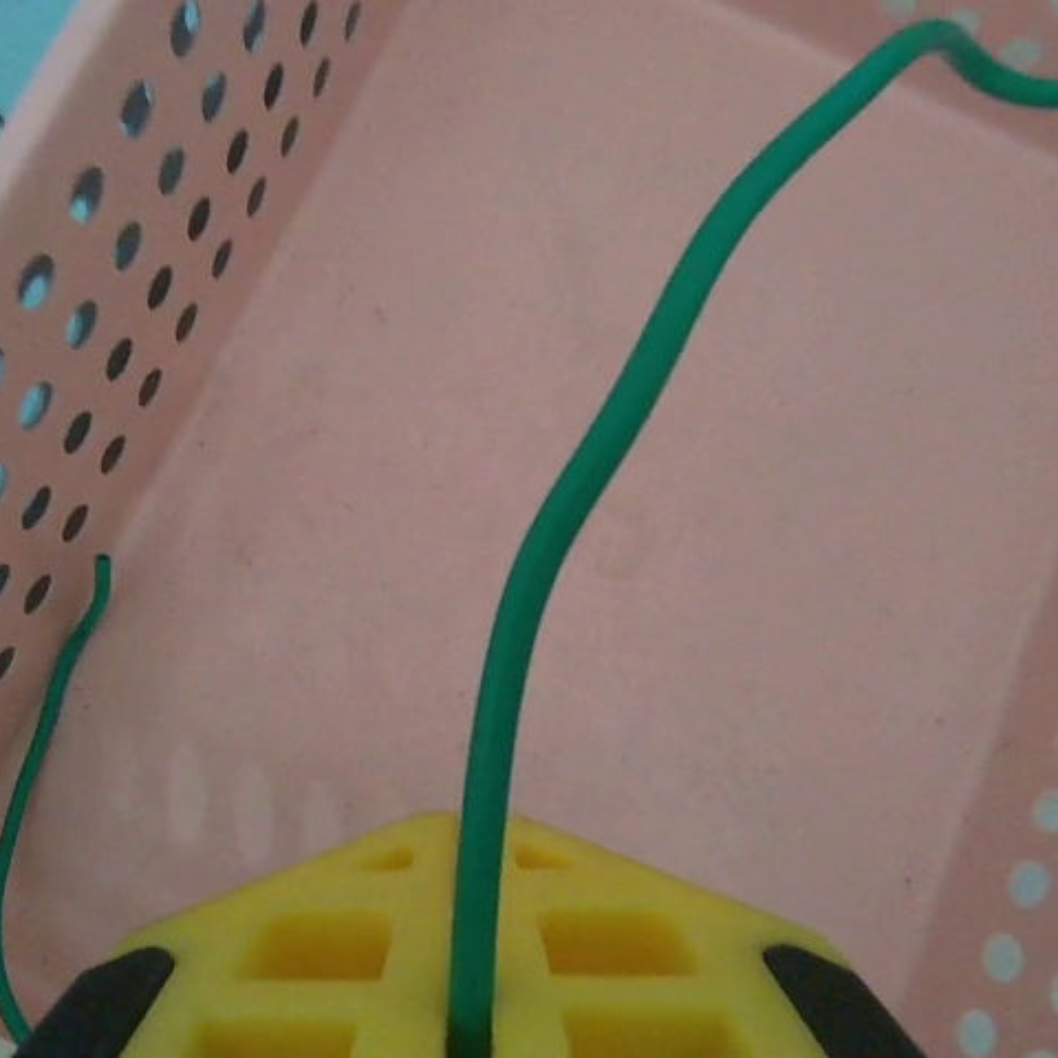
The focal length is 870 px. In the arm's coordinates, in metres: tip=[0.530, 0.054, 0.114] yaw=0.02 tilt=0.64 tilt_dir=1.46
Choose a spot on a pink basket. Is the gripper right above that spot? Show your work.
Pink basket: at (91, 331)
Going straight down, the gripper lands at: (426, 776)
Gap right in the image ≈ -0.056 m
Gap up in the image ≈ 0.076 m
Image right, in the arm's axes = (cos(yaw), sin(yaw)) = (cos(0.02), sin(0.02)) = (1.000, 0.020)
Image up, in the arm's axes = (-sin(yaw), cos(yaw)) = (-0.020, 1.000)
Move = gap right * image right + gap up * image up = -0.056 * (1.000, 0.020) + 0.076 * (-0.020, 1.000) = (-0.058, 0.075) m
Target = tip + move = (0.530, 0.054) + (-0.058, 0.075) = (0.472, 0.129) m
Length of the move = sqrt((-0.058)^2 + 0.075^2) = 0.095 m
Lined up (within 0.02 m)? 0.095 >= 0.02, so no
